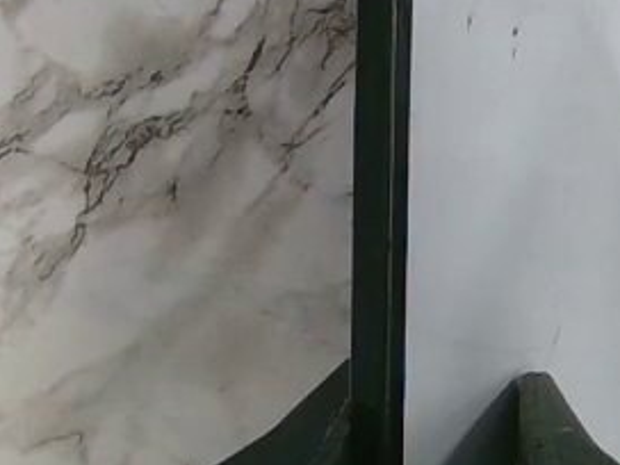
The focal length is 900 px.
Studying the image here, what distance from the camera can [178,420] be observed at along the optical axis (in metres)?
0.308

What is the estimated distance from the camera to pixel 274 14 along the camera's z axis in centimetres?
31.2

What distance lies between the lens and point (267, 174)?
0.312 m

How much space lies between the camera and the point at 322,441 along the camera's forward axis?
108 millimetres

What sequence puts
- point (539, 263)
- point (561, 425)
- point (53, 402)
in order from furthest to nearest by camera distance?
1. point (53, 402)
2. point (539, 263)
3. point (561, 425)

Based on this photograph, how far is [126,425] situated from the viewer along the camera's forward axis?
0.996 ft

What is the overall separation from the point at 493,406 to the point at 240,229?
0.189 m

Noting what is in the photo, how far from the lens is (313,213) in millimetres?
317

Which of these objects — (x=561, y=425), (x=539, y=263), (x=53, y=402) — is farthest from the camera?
(x=53, y=402)

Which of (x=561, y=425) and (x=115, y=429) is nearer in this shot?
(x=561, y=425)

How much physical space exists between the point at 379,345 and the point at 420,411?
0.012 metres

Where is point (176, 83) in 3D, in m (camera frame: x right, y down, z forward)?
(-0.042, -0.048, 0.304)

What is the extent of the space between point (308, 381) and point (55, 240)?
9.5 cm

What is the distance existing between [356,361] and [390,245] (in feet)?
0.050

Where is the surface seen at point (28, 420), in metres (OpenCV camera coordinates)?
(-0.087, 0.059, 0.296)

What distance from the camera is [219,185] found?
30.9cm

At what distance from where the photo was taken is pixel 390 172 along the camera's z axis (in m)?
0.109

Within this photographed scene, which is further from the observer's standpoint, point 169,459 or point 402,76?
point 169,459

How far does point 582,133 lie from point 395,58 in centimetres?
5.8

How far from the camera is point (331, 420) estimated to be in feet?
0.378

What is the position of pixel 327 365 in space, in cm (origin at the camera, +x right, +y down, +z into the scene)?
(0.7, 4.7, 31.9)

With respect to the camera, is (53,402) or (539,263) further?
(53,402)

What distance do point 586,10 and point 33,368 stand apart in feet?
0.697
